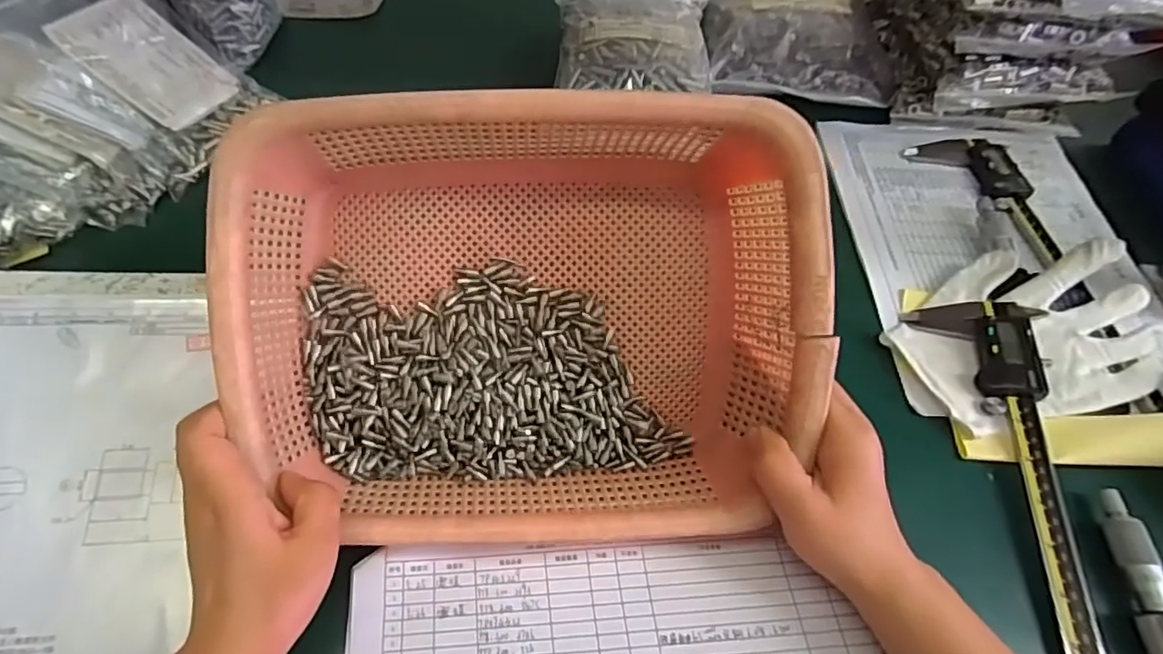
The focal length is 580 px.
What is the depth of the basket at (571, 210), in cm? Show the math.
Edges: (209, 316), (833, 316)
Physical size ≈ 32.5 cm
Size in the image = 833 − 209 = 624 px
Distance = focal length × physical size ÷ size in the image = 580 × 32.5 ÷ 624 = 30.2 cm
